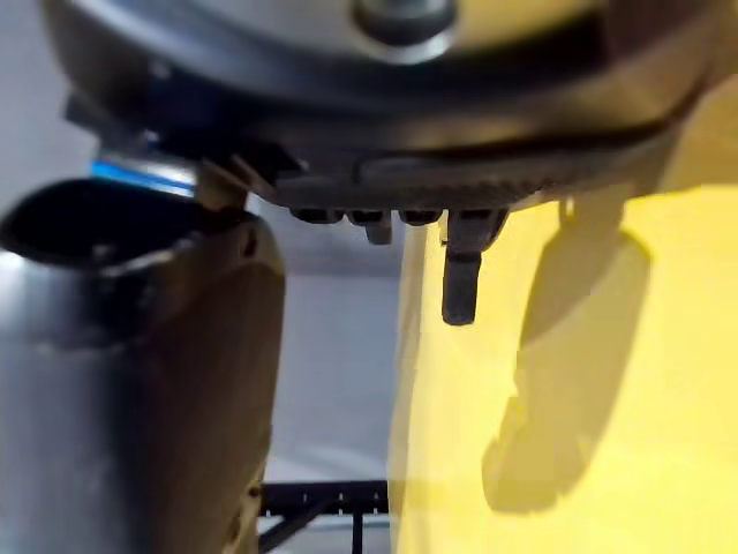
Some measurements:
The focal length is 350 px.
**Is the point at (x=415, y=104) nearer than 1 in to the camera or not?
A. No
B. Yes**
A.

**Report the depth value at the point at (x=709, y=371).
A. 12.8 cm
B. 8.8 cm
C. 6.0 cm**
C.

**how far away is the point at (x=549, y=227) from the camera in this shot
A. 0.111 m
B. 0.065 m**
A.

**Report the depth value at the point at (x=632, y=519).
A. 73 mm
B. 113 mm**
A.

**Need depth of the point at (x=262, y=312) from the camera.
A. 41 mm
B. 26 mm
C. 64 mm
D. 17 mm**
C.

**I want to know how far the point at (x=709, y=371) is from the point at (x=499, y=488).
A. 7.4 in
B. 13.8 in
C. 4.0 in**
C.

